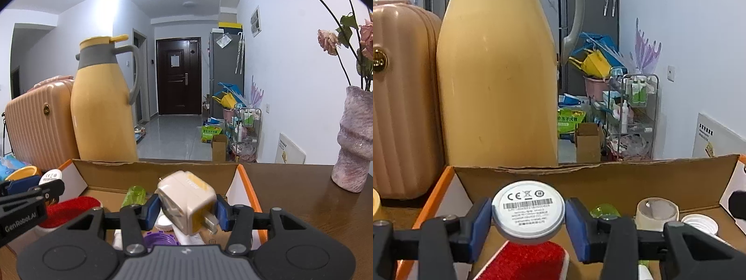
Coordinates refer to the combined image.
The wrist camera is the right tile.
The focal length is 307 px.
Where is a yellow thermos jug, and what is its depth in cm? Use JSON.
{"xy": [495, 60], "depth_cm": 29.8}
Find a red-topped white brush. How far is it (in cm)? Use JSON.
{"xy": [526, 265], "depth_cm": 19.5}
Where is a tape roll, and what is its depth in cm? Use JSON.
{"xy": [657, 214], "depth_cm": 29.4}
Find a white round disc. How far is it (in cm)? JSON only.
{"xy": [527, 211], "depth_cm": 14.6}
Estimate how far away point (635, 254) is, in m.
0.076
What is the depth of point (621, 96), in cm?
191.5
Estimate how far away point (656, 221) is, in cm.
27.0
